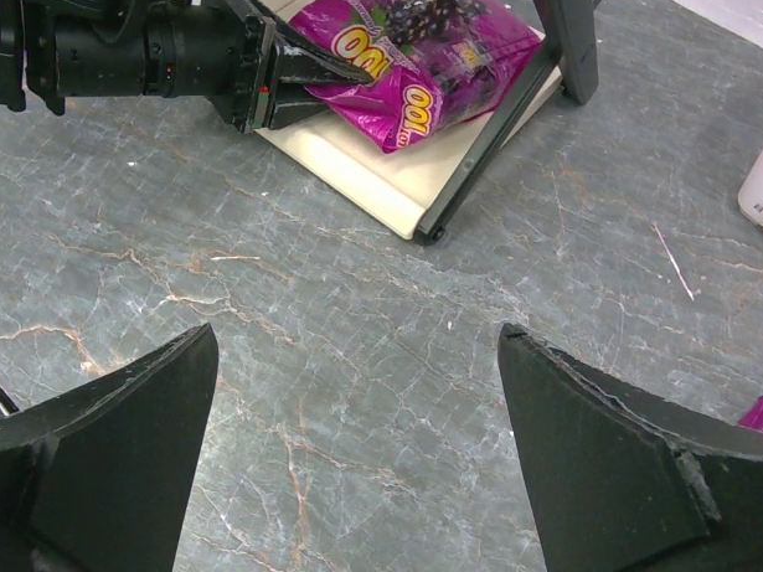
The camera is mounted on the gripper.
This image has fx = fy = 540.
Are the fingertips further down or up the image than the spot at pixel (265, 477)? up
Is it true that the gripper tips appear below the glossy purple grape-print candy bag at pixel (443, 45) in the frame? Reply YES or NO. YES
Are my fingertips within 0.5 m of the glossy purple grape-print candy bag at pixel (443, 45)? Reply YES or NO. YES
